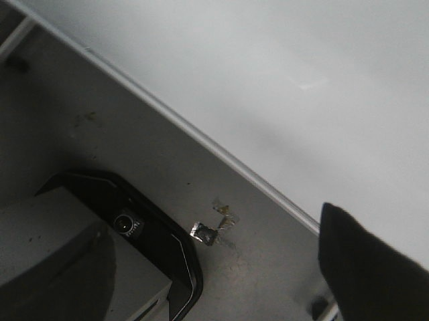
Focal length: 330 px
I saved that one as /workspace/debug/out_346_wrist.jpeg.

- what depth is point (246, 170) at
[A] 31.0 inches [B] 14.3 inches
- [B] 14.3 inches
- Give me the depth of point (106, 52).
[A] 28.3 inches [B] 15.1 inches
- [B] 15.1 inches
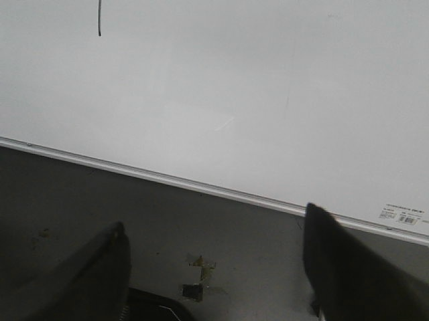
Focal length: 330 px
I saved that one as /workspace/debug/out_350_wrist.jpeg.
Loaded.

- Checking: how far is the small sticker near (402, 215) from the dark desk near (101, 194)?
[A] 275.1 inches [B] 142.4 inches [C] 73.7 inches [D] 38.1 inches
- [D] 38.1 inches
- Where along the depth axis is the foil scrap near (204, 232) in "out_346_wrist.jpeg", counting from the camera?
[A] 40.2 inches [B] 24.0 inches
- [A] 40.2 inches
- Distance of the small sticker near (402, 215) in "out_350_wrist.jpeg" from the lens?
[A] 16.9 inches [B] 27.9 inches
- [A] 16.9 inches
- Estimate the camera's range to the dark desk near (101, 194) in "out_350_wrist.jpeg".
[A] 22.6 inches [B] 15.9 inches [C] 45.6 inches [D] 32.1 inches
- [C] 45.6 inches
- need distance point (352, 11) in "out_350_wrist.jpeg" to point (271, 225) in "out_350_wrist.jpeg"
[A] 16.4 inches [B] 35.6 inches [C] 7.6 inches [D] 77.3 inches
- [B] 35.6 inches
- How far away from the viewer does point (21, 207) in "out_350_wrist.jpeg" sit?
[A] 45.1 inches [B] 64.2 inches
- [A] 45.1 inches
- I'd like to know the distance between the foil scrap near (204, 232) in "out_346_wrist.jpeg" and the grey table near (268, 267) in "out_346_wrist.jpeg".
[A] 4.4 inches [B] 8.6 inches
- [B] 8.6 inches
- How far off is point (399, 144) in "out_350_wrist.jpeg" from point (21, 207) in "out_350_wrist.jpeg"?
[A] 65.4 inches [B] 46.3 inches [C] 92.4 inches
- [B] 46.3 inches
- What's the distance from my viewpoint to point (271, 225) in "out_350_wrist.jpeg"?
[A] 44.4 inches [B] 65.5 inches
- [A] 44.4 inches
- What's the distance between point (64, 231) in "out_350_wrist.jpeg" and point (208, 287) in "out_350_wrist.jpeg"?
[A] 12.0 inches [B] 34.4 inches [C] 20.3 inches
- [C] 20.3 inches
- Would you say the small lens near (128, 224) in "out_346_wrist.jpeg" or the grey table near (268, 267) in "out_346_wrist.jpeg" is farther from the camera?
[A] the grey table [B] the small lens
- [A] the grey table
